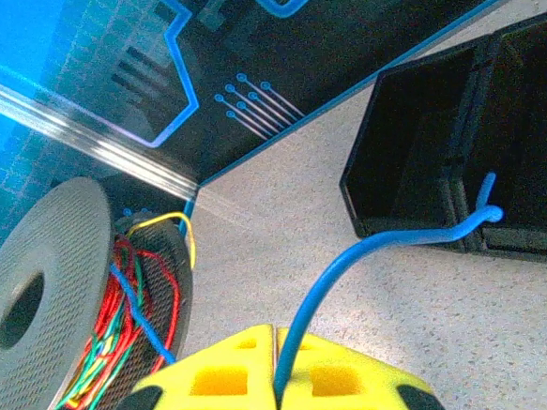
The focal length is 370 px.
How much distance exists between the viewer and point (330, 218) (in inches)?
19.29

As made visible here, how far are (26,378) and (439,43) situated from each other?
1.755 ft

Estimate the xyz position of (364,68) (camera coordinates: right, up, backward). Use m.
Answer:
(0.142, 0.212, -0.573)

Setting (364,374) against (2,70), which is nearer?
(364,374)

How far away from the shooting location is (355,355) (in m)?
0.07

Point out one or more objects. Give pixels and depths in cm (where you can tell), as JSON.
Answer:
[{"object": "black box", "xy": [422, 150], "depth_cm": 41.0}, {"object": "blue cable", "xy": [347, 262]}]

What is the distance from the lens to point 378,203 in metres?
0.40

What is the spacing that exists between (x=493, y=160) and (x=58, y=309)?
326 millimetres

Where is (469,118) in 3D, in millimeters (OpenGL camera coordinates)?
(154, 68, -288)

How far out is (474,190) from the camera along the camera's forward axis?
0.28 metres

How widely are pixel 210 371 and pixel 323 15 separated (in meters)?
0.53

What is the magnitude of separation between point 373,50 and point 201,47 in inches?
10.64

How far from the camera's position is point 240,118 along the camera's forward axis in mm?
725

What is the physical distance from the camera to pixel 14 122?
77.3 cm

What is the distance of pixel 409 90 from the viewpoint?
39.7cm

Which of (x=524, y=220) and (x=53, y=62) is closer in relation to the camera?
(x=524, y=220)

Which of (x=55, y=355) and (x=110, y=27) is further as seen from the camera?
(x=110, y=27)

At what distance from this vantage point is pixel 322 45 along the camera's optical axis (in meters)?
0.55
